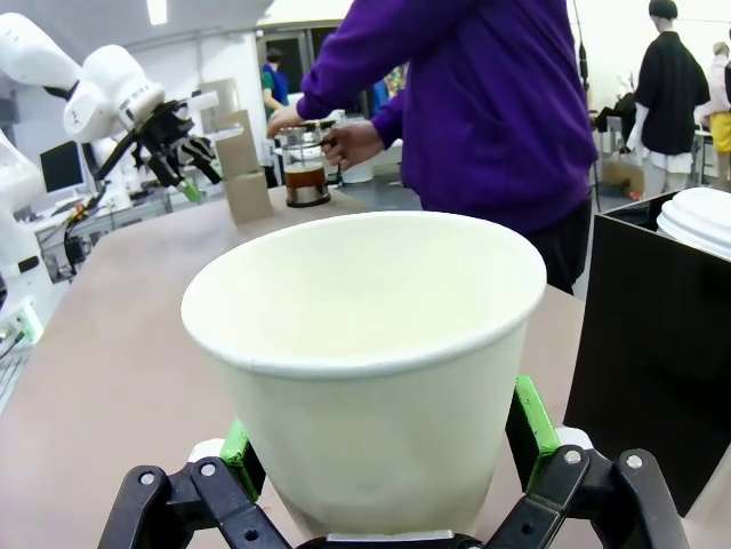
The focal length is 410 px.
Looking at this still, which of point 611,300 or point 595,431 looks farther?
point 595,431

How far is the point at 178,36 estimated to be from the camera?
521.9 centimetres

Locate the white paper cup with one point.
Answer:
(367,343)

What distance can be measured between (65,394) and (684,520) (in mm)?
511

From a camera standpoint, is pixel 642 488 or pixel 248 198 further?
pixel 248 198

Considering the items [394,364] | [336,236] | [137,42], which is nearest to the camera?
[394,364]

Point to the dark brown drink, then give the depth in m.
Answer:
(305, 178), 0.848 m

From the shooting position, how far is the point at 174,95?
5.569 metres

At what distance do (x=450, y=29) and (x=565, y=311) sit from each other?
1.396 feet

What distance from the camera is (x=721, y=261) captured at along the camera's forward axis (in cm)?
12.5

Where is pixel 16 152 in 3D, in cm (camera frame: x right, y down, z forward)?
(-80.8, -30.5, 68.1)

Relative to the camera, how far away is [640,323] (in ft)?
0.570

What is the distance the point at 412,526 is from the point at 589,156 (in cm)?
65.0

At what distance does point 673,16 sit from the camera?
4.939 ft

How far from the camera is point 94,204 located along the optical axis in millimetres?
2207

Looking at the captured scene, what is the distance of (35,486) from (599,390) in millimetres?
403

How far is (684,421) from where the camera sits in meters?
0.155

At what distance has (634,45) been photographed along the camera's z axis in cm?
401.4

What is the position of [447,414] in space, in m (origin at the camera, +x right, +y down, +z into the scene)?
(0.015, 0.024, 0.075)
